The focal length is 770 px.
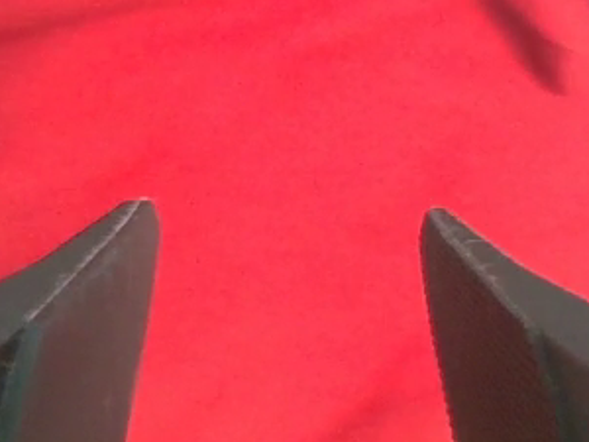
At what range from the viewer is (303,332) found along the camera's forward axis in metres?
0.277

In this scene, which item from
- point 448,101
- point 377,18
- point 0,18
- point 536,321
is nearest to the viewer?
point 536,321

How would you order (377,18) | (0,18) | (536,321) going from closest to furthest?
(536,321) < (0,18) < (377,18)

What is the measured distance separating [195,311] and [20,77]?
0.307 ft

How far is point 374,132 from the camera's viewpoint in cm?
26.6

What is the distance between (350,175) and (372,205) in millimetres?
16

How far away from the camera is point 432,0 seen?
0.261 metres

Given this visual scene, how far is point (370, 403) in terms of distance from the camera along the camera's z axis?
0.982ft

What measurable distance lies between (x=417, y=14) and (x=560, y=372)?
20.4cm

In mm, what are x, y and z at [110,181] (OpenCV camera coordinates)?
(-53, -12, 223)

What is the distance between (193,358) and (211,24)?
10.8 centimetres

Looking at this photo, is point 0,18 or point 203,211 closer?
point 0,18

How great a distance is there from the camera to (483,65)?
11.11 inches

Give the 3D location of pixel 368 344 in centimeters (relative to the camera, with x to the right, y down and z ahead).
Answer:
(2.7, 4.5, 29.3)

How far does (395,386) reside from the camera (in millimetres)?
303

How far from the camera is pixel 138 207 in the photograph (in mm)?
143

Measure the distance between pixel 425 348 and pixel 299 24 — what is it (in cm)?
13.9

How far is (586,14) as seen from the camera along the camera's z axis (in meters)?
0.303

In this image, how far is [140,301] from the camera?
0.462 feet

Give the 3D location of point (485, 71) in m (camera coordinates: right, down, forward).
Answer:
(0.072, -0.056, 0.284)

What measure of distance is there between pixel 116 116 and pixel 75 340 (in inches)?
4.98

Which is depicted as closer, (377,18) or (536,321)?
(536,321)

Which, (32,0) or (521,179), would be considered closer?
(32,0)
